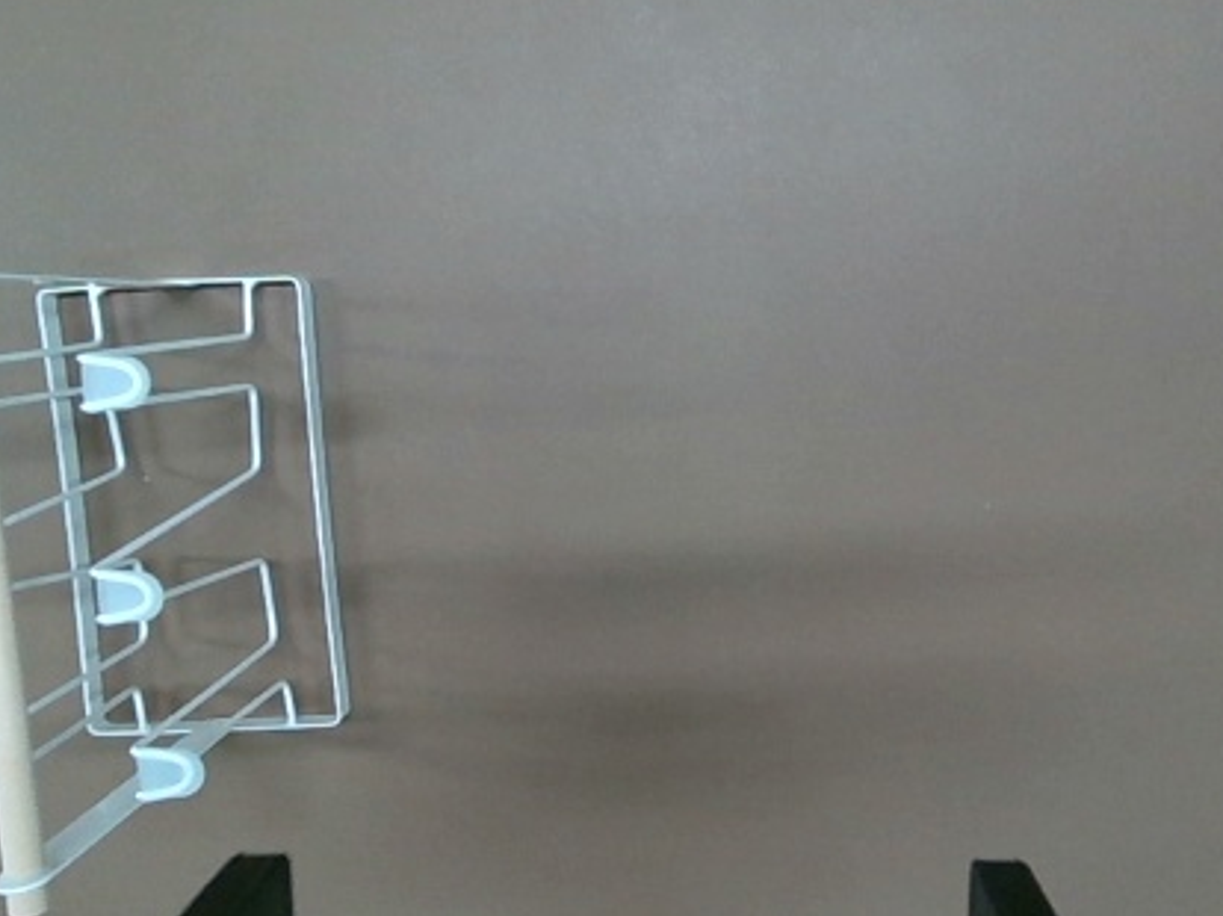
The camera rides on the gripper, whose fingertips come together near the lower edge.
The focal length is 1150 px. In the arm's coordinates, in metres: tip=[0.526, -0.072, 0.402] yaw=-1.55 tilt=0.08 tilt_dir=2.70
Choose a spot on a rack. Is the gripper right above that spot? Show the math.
Rack: at (125, 580)
Where the gripper would land: (717, 440)
Offset right in the picture ≈ -0.217 m
Offset up in the picture ≈ -0.025 m
Picture right, in the arm's axes = (cos(yaw), sin(yaw)) = (cos(-1.55), sin(-1.55)) = (0.021, -1.000)
Picture up, in the arm's axes = (-sin(yaw), cos(yaw)) = (1.000, 0.021)
Move = offset right × picture right + offset up × picture up = -0.217 × (0.021, -1.000) + (-0.025) × (1.000, 0.021) = (-0.030, 0.216) m
Goal = tip + move = (0.526, -0.072) + (-0.030, 0.216) = (0.496, 0.144) m
Length of the move = √((-0.030)² + 0.216²) = 0.218 m
Lined up (within 0.02 m)? 0.218 ≥ 0.02, so no
